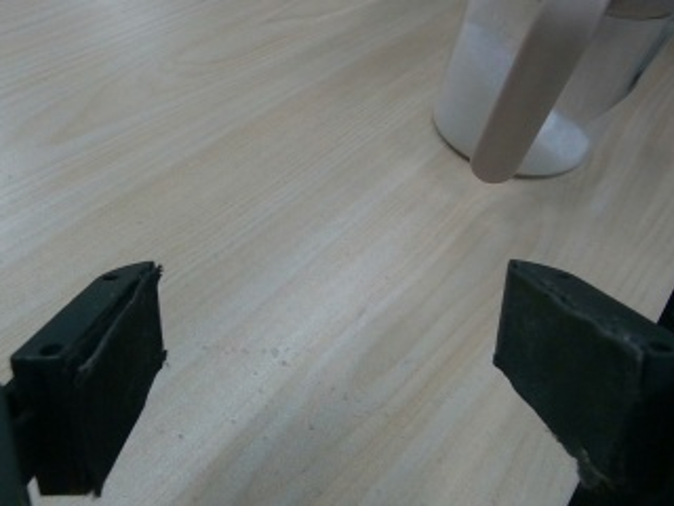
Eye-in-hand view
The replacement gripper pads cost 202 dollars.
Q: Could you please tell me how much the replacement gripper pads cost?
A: 202 dollars
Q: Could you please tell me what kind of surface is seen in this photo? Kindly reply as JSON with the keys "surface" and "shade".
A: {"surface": "wood-grain surface", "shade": "light"}
Q: Does the gap between the lens and the spot at (236, 76) exceed 40 cm?
A: no
Q: How much distance separates the camera from the spot at (24, 407) in centimeters?
A: 6.0
Q: Is the spot at (626, 72) set back farther from the camera than the spot at (289, 24)?
A: no
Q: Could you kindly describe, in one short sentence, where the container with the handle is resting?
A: The container with the handle is resting on the wood-grain surface.
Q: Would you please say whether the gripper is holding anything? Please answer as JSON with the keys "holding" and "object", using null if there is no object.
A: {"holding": false, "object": null}
